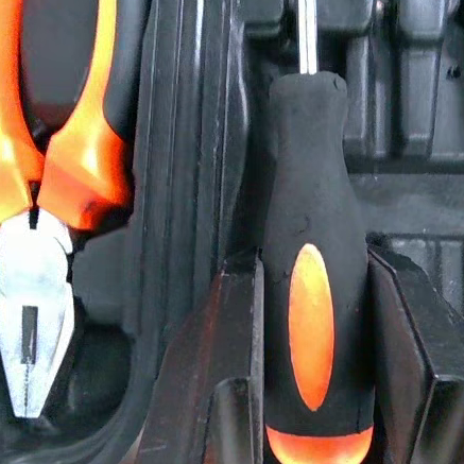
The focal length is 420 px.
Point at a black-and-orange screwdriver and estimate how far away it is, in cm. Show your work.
Pixel: (319, 390)
Edges: (266, 230), (364, 228)
Apparent size = √((364 - 266)² + (230 - 228)²) = 98 px
True size ≈ 1.9 cm
Distance from the camera = focal length · true size / apparent size = 420 · 1.9 / 98 = 8.1 cm
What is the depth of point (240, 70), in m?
0.10
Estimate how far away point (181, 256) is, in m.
0.10
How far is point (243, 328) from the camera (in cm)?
6.3
